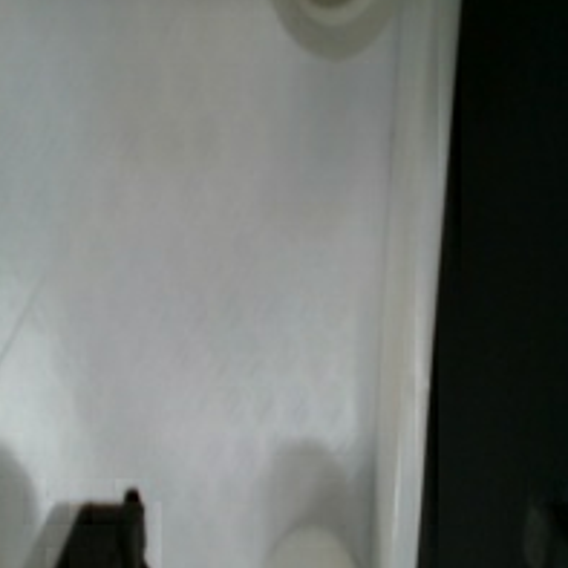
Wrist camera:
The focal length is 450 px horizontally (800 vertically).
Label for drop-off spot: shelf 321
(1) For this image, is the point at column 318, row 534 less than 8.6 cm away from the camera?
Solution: no
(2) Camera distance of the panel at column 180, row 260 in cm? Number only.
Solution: 12.9
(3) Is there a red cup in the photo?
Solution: No, there isn't one.
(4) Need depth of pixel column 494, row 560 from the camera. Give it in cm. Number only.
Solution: 14.7
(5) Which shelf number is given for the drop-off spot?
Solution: The drop-off spot is shelf 321.
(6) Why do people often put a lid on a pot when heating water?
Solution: A lid keeps the heat in, so the water boils sooner.
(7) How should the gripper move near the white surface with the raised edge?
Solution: Move slowly and avoid scraping or hitting the edge.
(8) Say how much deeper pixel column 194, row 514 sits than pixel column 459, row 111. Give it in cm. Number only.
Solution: 2.4
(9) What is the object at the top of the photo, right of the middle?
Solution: It is a pale, rounded object with a ring-like shape, partly cut off by the edge of the photo.
